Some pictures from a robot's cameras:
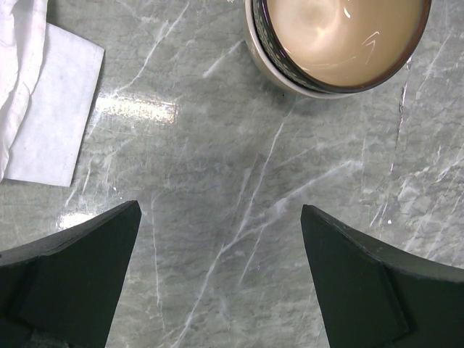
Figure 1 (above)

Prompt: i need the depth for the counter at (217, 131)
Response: About 23.9 centimeters

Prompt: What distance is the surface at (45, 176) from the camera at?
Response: About 20.4 centimeters

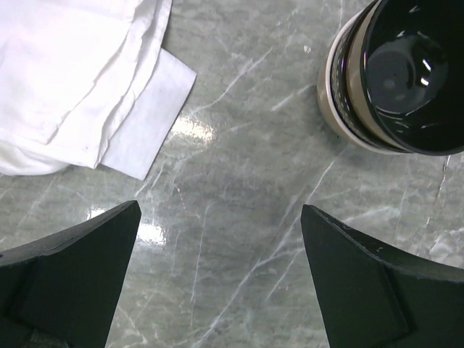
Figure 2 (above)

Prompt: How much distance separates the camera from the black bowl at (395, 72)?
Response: About 21.0 centimeters

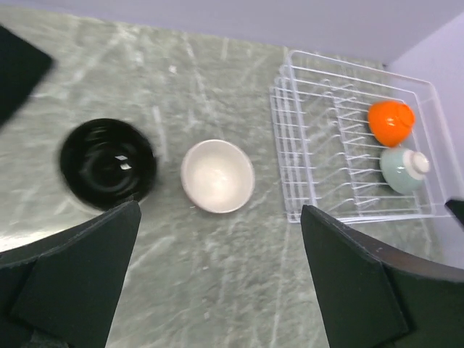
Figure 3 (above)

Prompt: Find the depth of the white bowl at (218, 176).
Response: About 48.6 centimeters

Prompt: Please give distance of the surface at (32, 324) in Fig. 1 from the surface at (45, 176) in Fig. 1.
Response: About 16.1 centimeters

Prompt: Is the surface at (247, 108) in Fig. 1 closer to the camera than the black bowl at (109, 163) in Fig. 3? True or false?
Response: True

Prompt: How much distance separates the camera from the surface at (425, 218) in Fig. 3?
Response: About 68.4 centimeters

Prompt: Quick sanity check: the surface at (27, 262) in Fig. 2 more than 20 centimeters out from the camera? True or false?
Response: False

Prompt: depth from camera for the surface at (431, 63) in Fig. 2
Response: About 20.7 centimeters

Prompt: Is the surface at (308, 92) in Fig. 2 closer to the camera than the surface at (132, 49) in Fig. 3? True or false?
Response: True

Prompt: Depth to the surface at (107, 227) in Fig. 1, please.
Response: About 11.2 centimeters

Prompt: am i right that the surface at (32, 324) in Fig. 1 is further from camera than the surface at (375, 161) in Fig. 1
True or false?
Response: False

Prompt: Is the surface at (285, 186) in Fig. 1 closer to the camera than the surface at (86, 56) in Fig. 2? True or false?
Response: False

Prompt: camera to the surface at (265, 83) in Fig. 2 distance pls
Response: About 26.5 centimeters

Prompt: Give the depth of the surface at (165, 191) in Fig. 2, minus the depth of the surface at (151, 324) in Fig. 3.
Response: -13.9 centimeters

